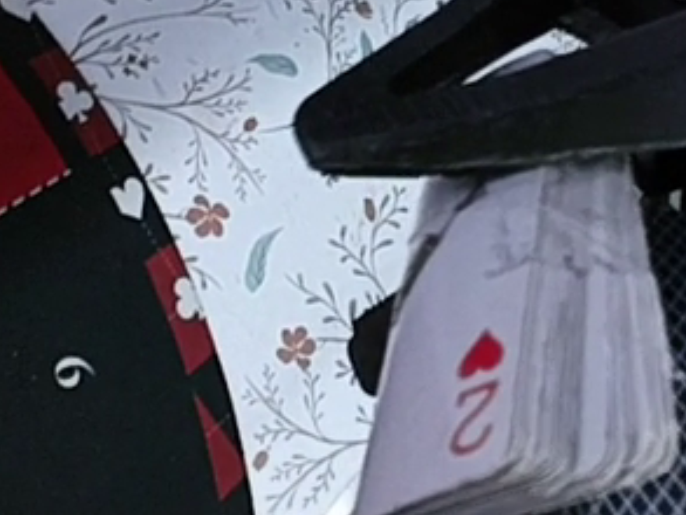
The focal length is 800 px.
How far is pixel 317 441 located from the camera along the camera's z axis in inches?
12.54

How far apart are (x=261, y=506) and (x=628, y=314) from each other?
0.772 ft

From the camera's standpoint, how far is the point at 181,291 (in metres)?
0.292

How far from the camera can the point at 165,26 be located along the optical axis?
1.030 ft

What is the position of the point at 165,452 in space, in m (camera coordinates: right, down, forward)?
(-0.063, 0.069, 0.272)

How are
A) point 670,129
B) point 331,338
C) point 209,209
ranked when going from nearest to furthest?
point 670,129 < point 209,209 < point 331,338

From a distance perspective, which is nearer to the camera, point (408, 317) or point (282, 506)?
point (408, 317)

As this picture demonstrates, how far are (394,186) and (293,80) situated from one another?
2.79 inches

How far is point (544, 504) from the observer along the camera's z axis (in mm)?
78

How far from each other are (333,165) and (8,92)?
193mm

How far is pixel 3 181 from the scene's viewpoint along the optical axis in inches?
10.03

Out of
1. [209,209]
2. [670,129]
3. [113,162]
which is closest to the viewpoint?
[670,129]

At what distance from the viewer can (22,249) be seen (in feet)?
0.836

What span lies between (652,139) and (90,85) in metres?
0.232

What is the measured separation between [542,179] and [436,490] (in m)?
0.046

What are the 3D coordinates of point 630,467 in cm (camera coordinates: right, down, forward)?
(2.8, 2.1, 7.4)

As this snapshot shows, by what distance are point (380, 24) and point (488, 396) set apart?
0.346 m

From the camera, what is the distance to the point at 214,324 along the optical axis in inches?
11.84

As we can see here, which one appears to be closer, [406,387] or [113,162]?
[406,387]

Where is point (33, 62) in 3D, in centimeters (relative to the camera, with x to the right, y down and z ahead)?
(-11.4, -6.7, 27.0)

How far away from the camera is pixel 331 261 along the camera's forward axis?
13.61 inches

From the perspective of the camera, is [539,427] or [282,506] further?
[282,506]

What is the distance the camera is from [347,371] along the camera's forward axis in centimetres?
33.7
